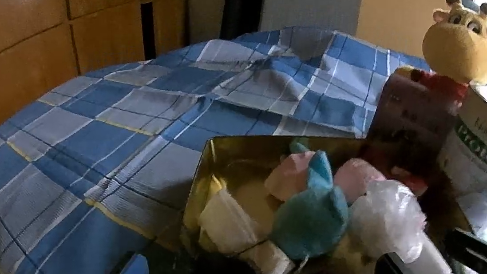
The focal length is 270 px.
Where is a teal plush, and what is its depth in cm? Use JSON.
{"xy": [312, 218], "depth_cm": 21.3}
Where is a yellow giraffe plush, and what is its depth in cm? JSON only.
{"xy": [459, 49], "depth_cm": 24.0}
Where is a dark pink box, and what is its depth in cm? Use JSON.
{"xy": [410, 116], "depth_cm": 30.7}
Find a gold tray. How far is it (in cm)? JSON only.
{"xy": [197, 200], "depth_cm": 26.3}
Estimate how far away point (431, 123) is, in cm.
29.6
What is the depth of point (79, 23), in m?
0.662
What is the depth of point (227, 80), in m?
0.564
